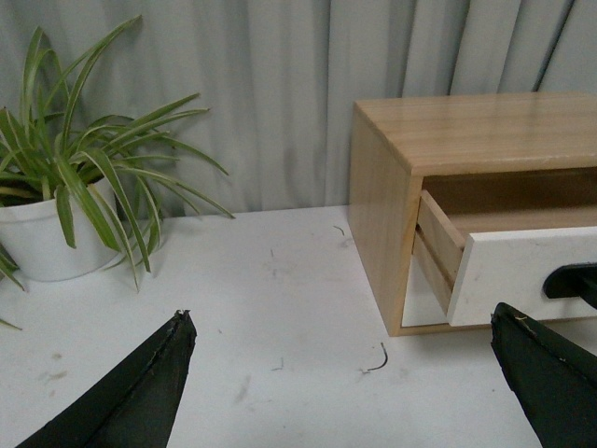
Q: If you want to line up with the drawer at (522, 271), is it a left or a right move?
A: Right
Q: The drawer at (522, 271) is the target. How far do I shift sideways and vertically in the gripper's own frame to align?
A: 14.5cm to the right, 8.2cm down
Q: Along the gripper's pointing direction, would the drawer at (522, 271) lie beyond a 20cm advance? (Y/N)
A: N
